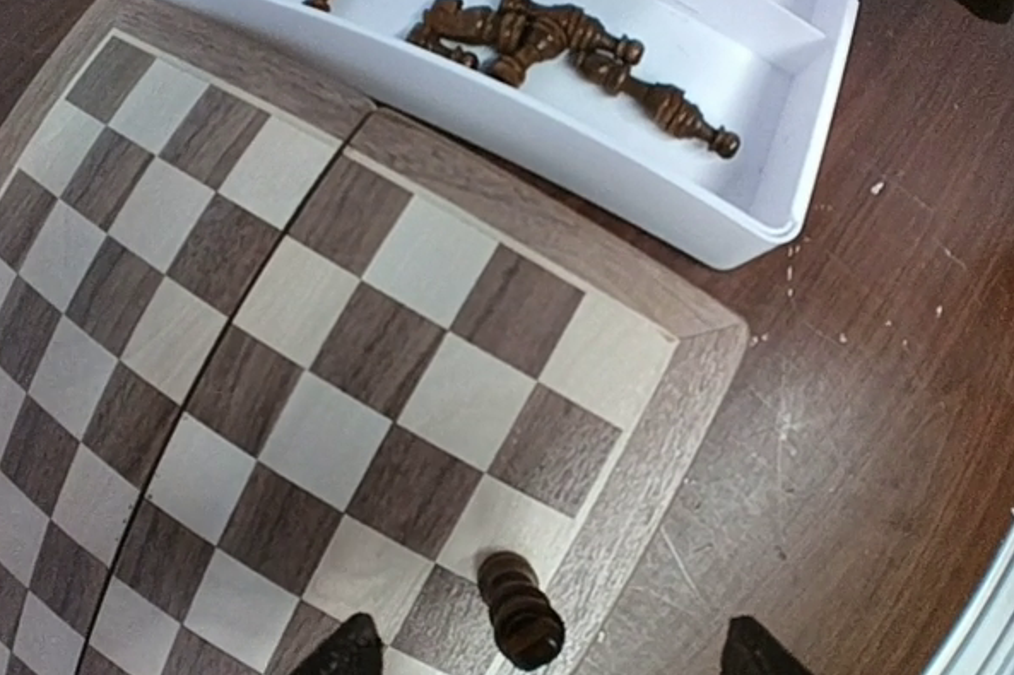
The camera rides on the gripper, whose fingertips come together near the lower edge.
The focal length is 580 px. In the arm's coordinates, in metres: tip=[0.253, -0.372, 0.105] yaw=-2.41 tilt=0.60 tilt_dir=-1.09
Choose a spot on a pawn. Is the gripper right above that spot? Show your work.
Pawn: at (529, 631)
Going straight down, the gripper lands at: (535, 612)
Offset right in the image ≈ -0.001 m
Offset up in the image ≈ -0.003 m
Image right, in the arm's axes = (cos(yaw), sin(yaw)) = (cos(-2.41), sin(-2.41)) = (-0.744, -0.668)
Image up, in the arm's axes = (-sin(yaw), cos(yaw)) = (0.668, -0.744)
Move = offset right × image right + offset up × image up = -0.001 × (-0.744, -0.668) + (-0.003) × (0.668, -0.744) = (-0.001, 0.003) m
Target = tip + move = (0.253, -0.372) + (-0.001, 0.003) = (0.252, -0.369) m
Distance to move = √((-0.001)² + 0.003²) = 0.003 m
Lined up (within 0.02 m)? 0.003 < 0.02, so yes
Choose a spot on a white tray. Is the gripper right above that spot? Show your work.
White tray: at (742, 9)
Going straight down, the gripper lands at: (535, 612)
Offset right in the image ≈ 0.089 m
Offset up in the image ≈ 0.207 m
Image right, in the arm's axes = (cos(yaw), sin(yaw)) = (cos(-2.41), sin(-2.41)) = (-0.744, -0.668)
Image up, in the arm's axes = (-sin(yaw), cos(yaw)) = (0.668, -0.744)
Move = offset right × image right + offset up × image up = 0.089 × (-0.744, -0.668) + 0.207 × (0.668, -0.744) = (0.072, -0.213) m
Target = tip + move = (0.253, -0.372) + (0.072, -0.213) = (0.325, -0.585) m
Distance to move = √(0.072² + (-0.213)²) = 0.225 m
Lined up (within 0.02 m)? 0.225 ≥ 0.02, so no
